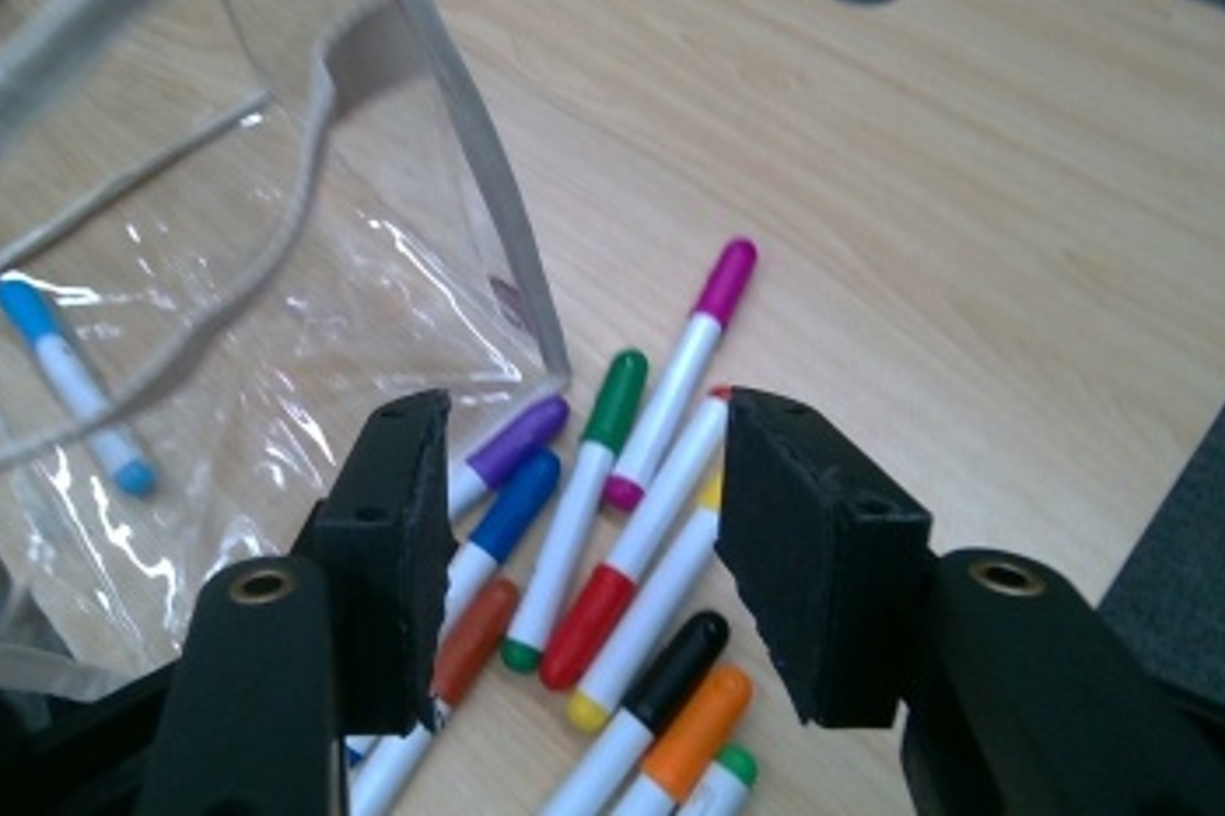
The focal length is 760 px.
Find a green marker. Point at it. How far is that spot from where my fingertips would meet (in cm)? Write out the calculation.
Where the fingertips would meet: at (583, 440), depth ≈ 11.2 cm
Green marker: at (614, 408), depth ≈ 30.5 cm
Ahead = object depth − fingertip depth = 30.5 − 11.2 = 19.3 cm
Right of the fingertips ≈ 2.7 cm
Down from the fingertips ≈ -0.2 cm
Total distance = √(ahead² + right² + down²) = √(19.3² + 2.7² + (-0.2)²) = 19.5 cm
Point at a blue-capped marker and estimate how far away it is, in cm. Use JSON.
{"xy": [26, 313], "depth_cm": 34.3}
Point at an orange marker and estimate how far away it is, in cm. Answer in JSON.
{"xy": [677, 761], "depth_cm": 24.9}
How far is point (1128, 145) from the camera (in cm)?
36.4
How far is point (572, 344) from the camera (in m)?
0.34
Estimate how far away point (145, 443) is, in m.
0.33
